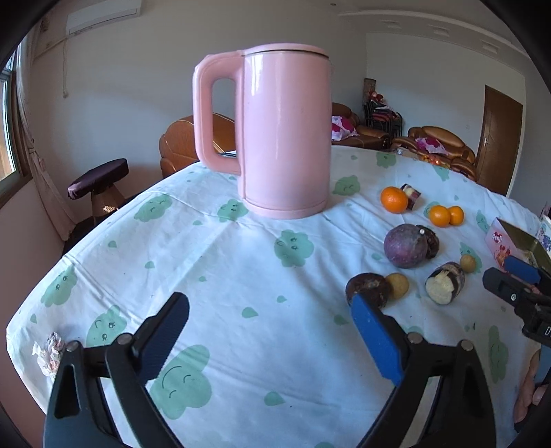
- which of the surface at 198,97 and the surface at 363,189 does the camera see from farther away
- The surface at 363,189 is farther.
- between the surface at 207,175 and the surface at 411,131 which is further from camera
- It's the surface at 411,131.
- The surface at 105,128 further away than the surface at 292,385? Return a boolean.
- true
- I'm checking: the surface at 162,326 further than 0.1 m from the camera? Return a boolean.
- false
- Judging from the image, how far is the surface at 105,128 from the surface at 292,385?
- The distance is about 2.299 m.
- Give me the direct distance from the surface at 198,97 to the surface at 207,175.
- I'd say 0.170 m.
